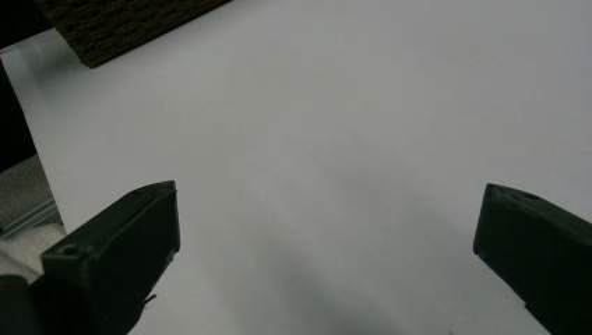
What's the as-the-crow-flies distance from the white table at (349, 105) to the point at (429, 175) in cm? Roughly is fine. 8cm
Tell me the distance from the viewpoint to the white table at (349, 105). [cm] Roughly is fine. 23cm
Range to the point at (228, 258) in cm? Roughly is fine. 17cm
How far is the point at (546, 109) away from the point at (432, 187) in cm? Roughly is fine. 10cm
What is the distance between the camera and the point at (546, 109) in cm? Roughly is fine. 19cm
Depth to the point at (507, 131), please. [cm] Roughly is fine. 19cm
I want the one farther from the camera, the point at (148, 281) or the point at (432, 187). The point at (432, 187)
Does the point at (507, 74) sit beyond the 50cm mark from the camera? No
